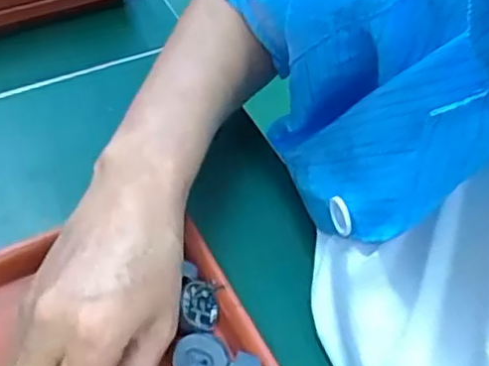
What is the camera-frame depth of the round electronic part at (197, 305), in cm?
36.1
